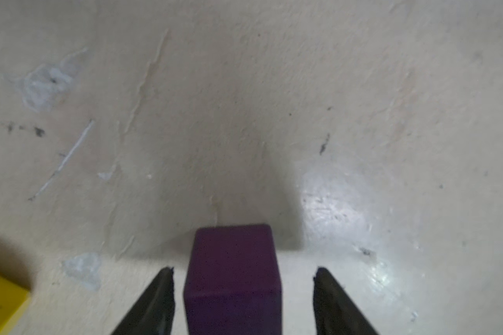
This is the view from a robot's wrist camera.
sideways alignment to the purple cube at (x=233, y=293)	Left by 0.3 cm.
depth reading for the purple cube at (x=233, y=293)	7.7 cm.
